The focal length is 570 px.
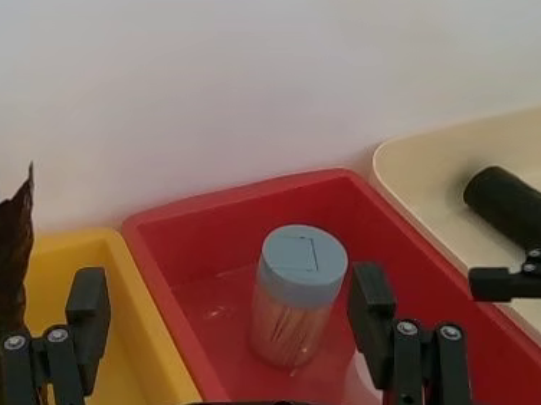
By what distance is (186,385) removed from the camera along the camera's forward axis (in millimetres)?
271

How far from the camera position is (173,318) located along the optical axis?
0.304 m

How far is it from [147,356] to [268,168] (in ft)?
0.567

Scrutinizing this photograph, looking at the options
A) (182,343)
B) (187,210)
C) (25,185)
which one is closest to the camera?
(25,185)

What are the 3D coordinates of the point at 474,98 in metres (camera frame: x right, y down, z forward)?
(0.169, -0.087, 0.498)

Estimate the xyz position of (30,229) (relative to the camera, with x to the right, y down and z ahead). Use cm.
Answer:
(-10.6, 1.2, 24.2)

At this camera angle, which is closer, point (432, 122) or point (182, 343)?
point (182, 343)

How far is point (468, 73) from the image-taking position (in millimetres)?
475

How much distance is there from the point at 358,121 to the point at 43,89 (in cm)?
23.7

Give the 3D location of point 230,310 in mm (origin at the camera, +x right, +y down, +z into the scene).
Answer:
(-29, 78, 402)

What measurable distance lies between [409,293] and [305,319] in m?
0.092

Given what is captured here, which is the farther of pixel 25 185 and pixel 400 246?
pixel 400 246

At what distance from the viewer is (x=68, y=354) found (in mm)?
143

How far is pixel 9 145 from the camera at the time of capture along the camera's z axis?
1.000ft

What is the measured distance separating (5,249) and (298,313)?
6.88 inches

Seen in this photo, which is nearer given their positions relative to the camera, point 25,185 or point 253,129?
point 25,185

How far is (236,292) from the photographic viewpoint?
16.40 inches

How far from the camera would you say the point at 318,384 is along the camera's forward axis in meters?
0.370

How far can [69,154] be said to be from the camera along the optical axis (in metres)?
0.329

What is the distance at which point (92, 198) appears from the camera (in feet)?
1.168

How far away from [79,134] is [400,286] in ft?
0.775

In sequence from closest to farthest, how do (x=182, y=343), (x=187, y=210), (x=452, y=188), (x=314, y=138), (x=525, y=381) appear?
(x=182, y=343), (x=525, y=381), (x=187, y=210), (x=314, y=138), (x=452, y=188)

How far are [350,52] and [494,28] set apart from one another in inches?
5.39
